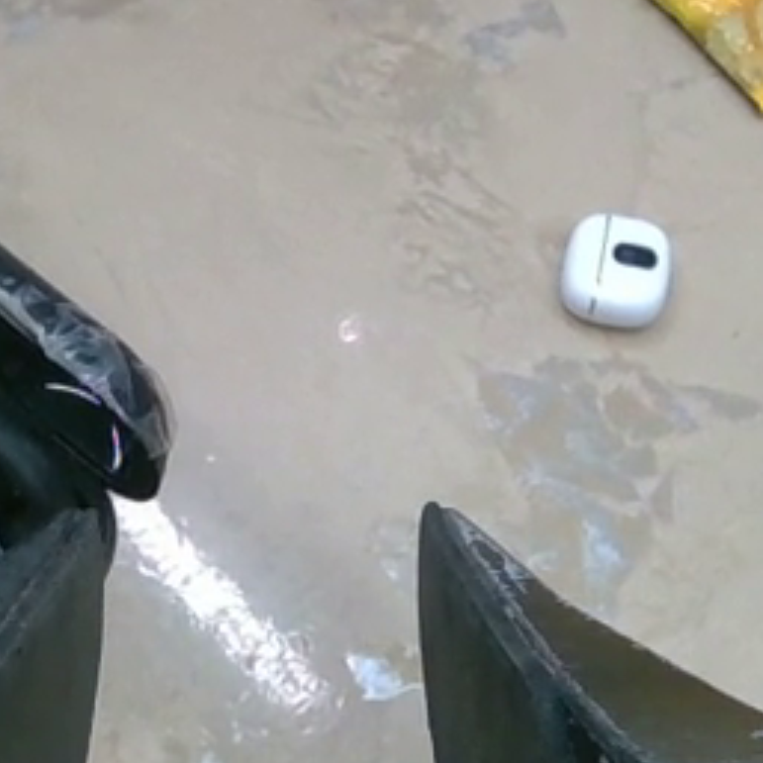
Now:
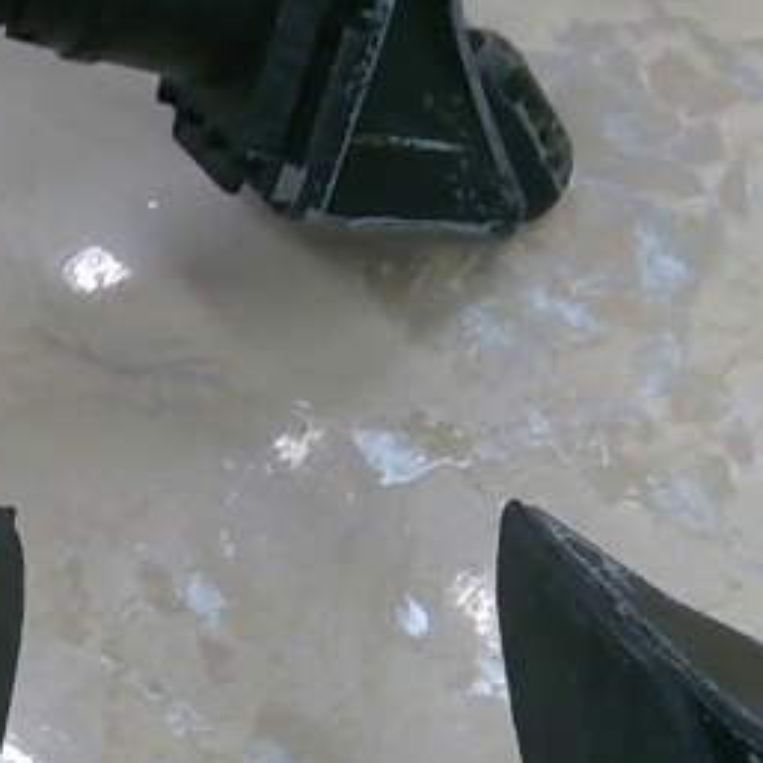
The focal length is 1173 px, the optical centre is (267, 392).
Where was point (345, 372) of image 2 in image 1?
[345, 607]
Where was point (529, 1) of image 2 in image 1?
[518, 337]
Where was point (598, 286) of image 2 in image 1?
[549, 562]
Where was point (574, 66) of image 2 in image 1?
[547, 391]
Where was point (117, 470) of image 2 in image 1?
[156, 662]
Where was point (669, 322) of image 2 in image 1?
[602, 597]
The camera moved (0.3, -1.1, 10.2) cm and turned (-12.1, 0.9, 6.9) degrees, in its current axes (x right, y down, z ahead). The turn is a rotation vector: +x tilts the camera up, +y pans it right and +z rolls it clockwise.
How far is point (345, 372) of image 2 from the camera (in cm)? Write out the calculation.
In image 1: (345, 607)
Lens distortion: small
With the camera's turn undone = (345, 607) rotated by (12.1, -0.9, -6.9) degrees = (336, 348)
Disparity in y = 348 - 372 = -24 px
Pixels from centre = 348 - 392 = -44 px
Depth = (focal length * move down - pixels from centre * move ahead) / disparity = (1173 * (-1.1) - (-44) * 10.2) / (-24) = (-1290.3 - (-448.8)) / (-24) = -841.5 / (-24) = 35.1 cm
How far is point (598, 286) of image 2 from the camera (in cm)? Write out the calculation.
In image 1: (549, 562)
Lens distortion: small
With the camera's turn undone = (549, 562) rotated by (12.1, -0.9, -6.9) degrees = (532, 280)
Disparity in x = 532 - 598 = -66 px
Pixels from centre = 532 - 267 = 265 px
Depth = (focal length * move right - pixels from centre * move ahead) / disparity = (1173 * 0.3 - 265 * 10.2) / (-66) = (351.9 - 2703) / (-66) = -2351.1 / (-66) = 35.6 cm
